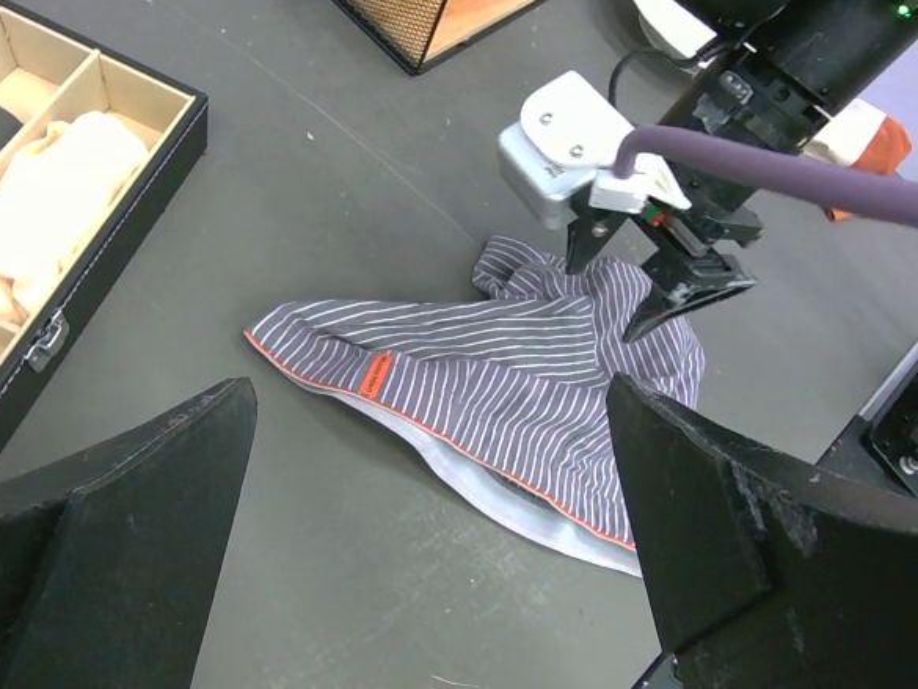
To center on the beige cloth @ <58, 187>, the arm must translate left.
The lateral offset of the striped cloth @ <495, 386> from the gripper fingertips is four centimetres to the right.
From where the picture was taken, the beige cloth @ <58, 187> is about thirty centimetres away.
